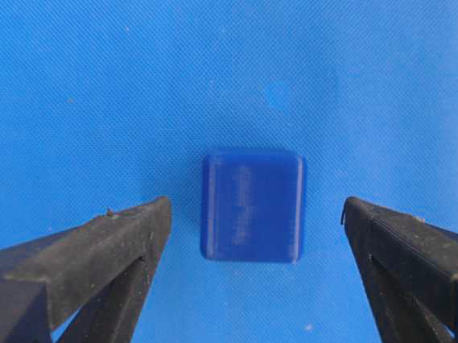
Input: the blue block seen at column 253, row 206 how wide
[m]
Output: Approximately 0.035 m
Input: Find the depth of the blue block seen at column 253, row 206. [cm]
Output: Approximately 17.7 cm
